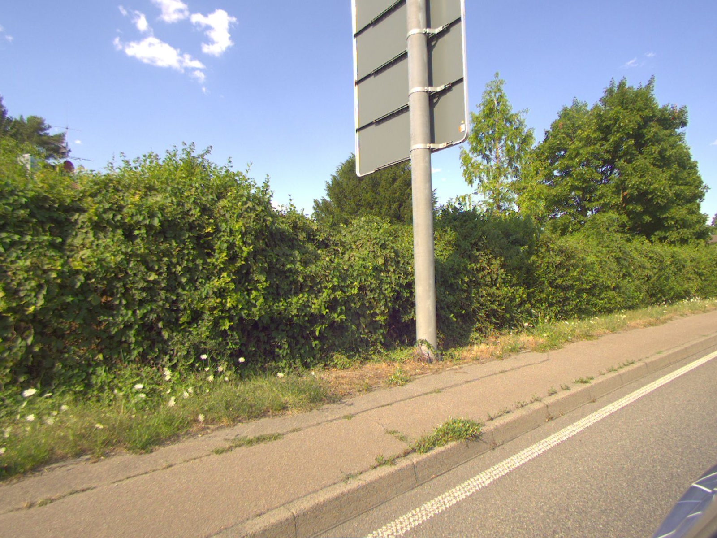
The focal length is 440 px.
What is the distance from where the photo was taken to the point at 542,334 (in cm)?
820

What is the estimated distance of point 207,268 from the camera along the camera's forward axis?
4.98m

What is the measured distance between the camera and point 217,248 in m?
4.99

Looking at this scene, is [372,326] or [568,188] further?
[568,188]

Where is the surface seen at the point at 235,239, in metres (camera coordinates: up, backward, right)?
(0.32, -4.97, -1.38)

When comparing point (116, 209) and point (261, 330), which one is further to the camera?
point (261, 330)

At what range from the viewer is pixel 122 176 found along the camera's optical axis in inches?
195

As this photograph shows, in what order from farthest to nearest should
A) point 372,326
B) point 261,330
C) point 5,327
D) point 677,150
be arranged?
point 677,150
point 372,326
point 261,330
point 5,327

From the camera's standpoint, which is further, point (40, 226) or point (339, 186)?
point (339, 186)

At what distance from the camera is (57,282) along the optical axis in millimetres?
3985

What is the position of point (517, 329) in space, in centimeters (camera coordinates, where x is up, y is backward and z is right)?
(-110, -848, 300)

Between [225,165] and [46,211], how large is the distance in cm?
263

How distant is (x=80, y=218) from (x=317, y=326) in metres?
2.83

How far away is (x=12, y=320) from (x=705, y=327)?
40.2 ft

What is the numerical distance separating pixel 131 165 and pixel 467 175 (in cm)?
1421

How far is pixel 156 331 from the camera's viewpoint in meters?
4.68

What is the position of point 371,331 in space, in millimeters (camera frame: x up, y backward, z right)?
(-906, -6747, 191)

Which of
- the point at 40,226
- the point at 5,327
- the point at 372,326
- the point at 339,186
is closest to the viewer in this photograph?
the point at 5,327

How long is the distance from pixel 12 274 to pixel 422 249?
4809mm

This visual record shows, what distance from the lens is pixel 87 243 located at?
170 inches

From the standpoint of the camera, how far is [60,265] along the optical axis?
406cm

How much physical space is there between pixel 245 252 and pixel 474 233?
4.92m

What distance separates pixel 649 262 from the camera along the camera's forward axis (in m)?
14.6
